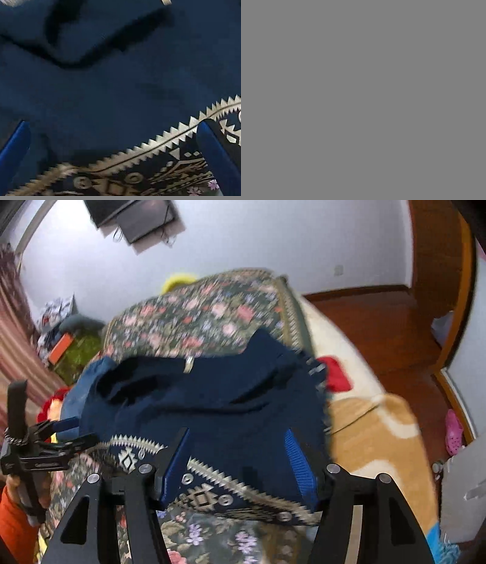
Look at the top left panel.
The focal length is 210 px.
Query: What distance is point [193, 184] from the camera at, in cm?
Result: 18.7 centimeters
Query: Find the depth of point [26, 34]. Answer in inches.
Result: 6.5 inches
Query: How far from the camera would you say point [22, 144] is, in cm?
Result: 9.7 centimeters
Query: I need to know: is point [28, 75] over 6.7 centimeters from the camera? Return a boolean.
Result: true
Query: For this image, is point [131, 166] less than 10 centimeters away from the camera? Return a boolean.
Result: false
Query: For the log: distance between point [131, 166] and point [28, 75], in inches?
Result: 4.3 inches
